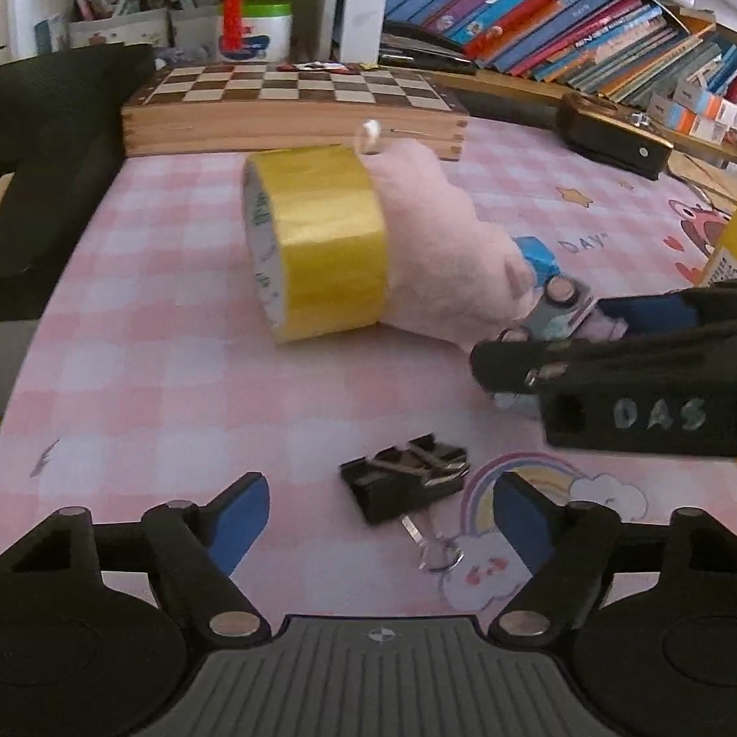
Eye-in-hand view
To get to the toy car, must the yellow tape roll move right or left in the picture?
right
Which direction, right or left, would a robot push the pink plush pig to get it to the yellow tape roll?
left
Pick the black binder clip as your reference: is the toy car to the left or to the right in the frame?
right
